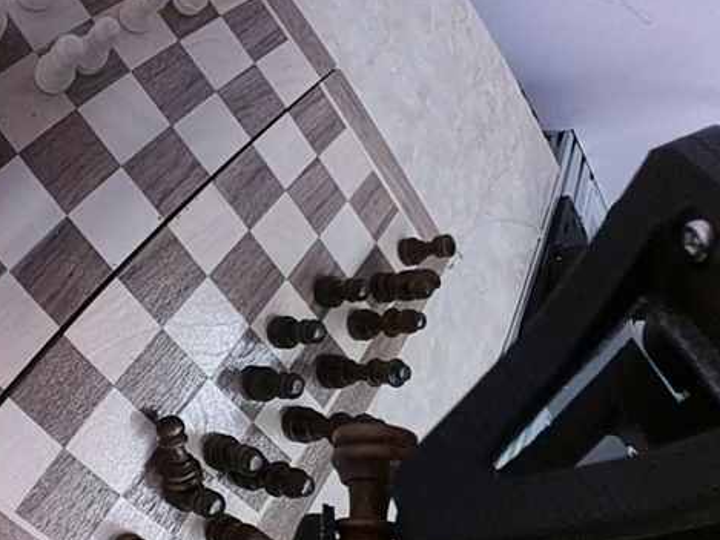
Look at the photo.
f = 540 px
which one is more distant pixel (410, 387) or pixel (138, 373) The more distant is pixel (410, 387).
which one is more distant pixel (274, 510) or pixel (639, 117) The more distant is pixel (639, 117).
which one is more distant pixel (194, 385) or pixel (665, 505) The more distant is pixel (194, 385).
